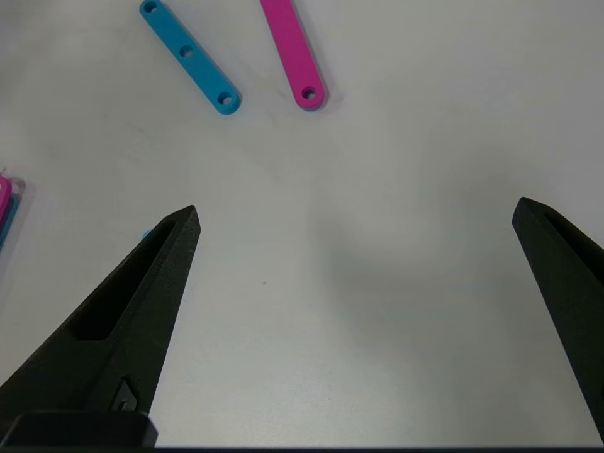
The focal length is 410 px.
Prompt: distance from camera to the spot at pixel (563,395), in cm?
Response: 20.7 cm

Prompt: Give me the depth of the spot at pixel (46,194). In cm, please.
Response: 29.4 cm

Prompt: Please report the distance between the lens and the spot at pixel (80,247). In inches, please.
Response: 11.0 in

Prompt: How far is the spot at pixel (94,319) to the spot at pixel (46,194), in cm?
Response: 25.3 cm

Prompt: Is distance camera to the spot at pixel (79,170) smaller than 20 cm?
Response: no

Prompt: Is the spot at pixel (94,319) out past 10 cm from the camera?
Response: no

